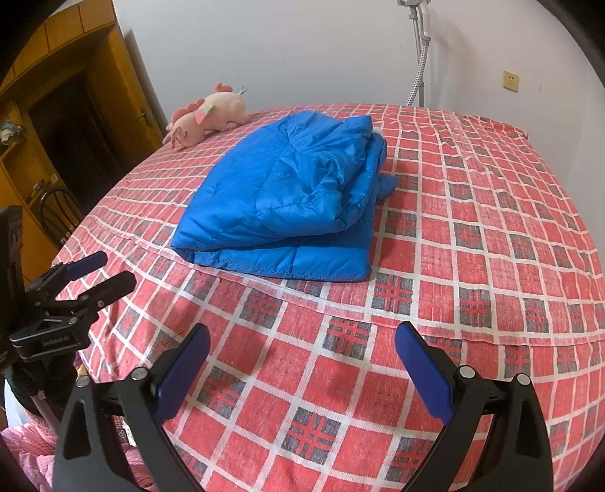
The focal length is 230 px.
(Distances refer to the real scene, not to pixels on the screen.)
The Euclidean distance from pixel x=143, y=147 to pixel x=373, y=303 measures 2.32m.
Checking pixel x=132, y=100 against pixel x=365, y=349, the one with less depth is pixel x=365, y=349.
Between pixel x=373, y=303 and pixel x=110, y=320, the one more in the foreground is pixel x=373, y=303.
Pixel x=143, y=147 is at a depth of 1.60m.
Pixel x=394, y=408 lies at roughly 0.15m from the camera.
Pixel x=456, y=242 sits 0.24m from the camera.
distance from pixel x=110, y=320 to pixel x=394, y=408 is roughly 0.39m
